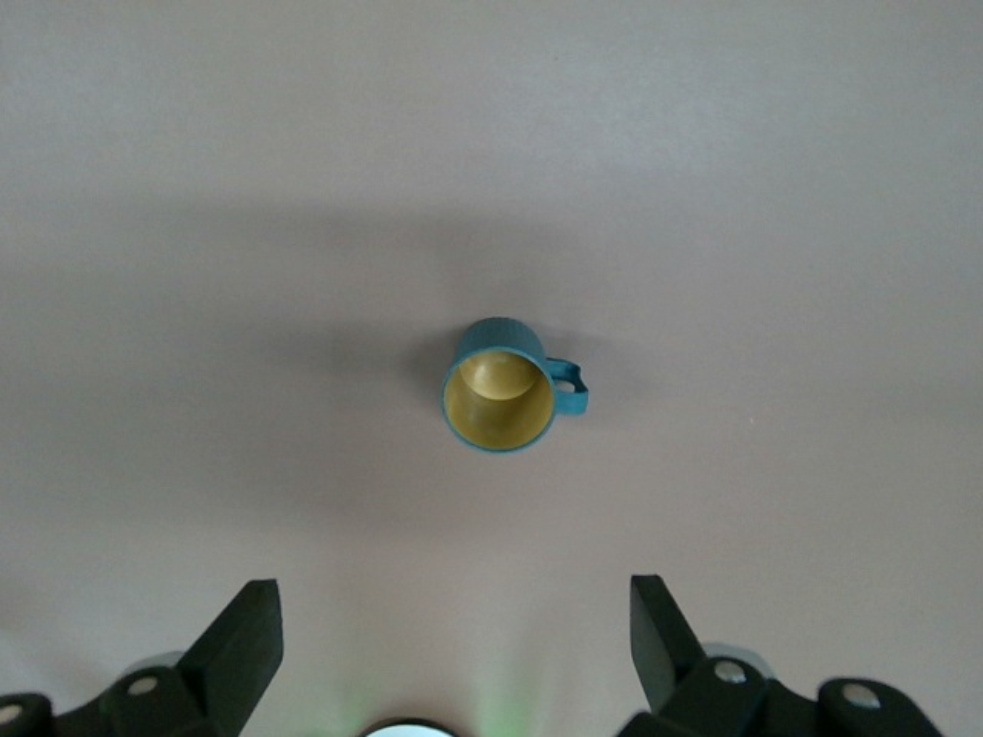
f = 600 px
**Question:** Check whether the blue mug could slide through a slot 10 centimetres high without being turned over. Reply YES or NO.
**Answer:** YES

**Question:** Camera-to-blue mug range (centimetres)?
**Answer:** 51.4 centimetres from the camera.

